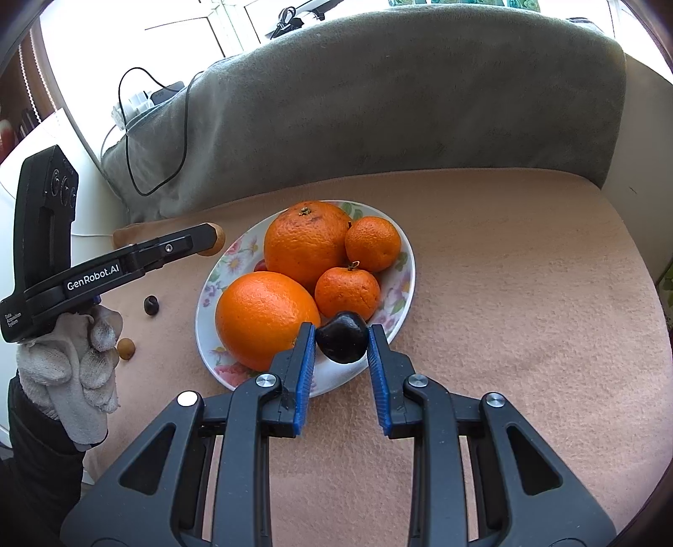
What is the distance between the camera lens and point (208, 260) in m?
0.30

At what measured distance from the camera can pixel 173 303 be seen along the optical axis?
0.27 metres

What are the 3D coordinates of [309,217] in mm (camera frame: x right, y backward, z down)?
(-20, -182, -34)

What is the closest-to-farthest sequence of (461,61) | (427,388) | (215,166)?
1. (427,388)
2. (461,61)
3. (215,166)

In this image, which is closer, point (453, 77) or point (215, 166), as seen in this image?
point (453, 77)

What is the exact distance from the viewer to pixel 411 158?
0.820 ft

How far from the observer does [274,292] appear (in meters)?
0.14

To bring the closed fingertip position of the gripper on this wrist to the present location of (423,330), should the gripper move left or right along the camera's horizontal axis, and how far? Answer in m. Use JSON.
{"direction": "right", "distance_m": 0.056}

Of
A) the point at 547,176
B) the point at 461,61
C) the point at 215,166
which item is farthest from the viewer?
the point at 215,166

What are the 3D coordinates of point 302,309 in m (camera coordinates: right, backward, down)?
(-0.020, -0.144, 0.025)

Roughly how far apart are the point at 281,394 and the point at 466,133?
0.859 ft

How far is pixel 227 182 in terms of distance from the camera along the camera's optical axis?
0.30 meters

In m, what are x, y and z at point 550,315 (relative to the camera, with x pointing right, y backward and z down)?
(0.149, -0.134, 0.035)

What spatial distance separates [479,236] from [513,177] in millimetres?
96

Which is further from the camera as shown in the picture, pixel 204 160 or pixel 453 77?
pixel 204 160

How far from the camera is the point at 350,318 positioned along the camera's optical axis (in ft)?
0.38

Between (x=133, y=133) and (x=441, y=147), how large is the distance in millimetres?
412

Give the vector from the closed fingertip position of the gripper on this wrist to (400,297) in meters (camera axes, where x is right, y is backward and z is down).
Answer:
(0.037, -0.027, -0.017)

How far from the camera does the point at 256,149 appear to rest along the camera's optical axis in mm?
255

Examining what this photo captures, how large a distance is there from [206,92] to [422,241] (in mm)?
284

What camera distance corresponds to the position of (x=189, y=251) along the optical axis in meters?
0.16

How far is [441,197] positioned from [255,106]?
0.21 m

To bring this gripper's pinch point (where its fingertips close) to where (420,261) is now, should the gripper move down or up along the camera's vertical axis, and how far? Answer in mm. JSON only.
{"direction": "up", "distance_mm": 40}

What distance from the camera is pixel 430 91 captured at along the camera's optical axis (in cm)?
18.5

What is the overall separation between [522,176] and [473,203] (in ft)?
0.26

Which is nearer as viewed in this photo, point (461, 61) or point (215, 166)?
point (461, 61)

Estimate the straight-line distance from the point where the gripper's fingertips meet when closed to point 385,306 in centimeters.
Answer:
4.5
